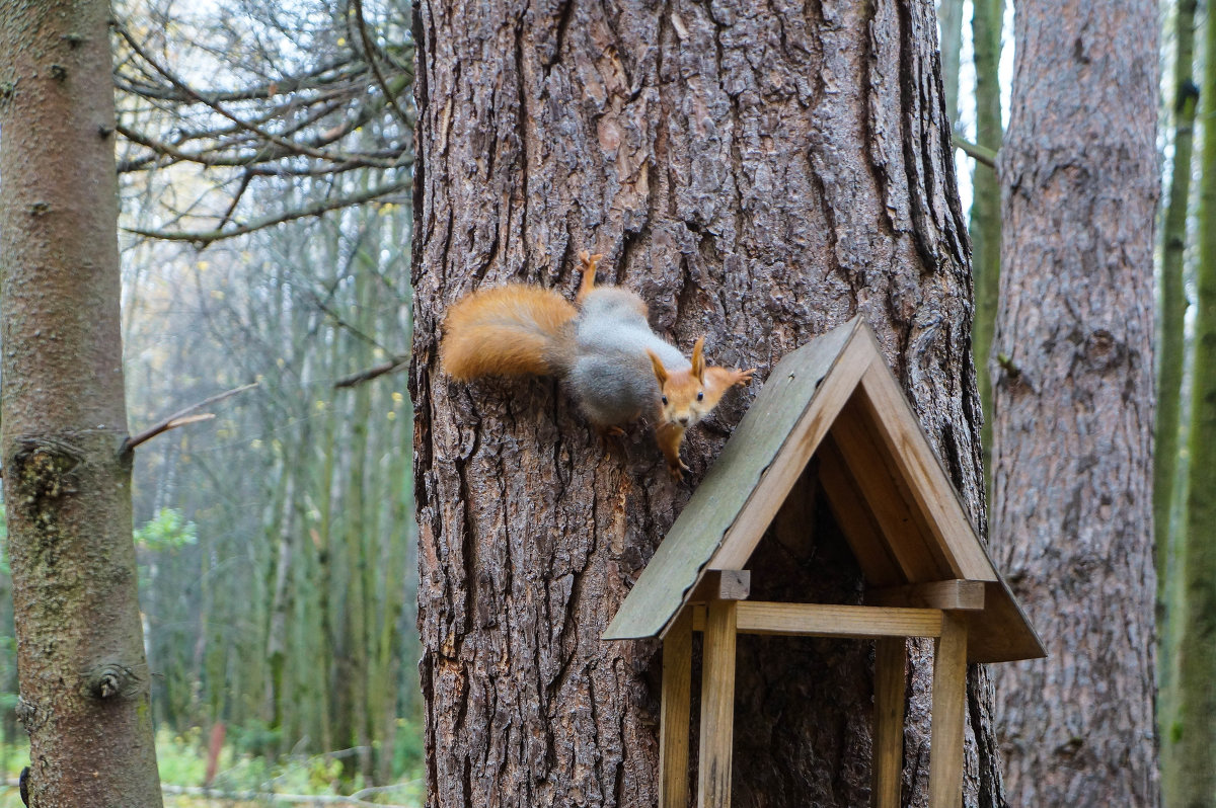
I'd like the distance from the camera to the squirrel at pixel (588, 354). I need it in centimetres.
150.6 cm
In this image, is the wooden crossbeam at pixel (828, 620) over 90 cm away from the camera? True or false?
True
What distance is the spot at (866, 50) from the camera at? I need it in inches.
63.5 in
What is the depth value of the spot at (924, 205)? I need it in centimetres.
162.3 cm
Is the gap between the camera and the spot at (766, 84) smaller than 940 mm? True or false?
False
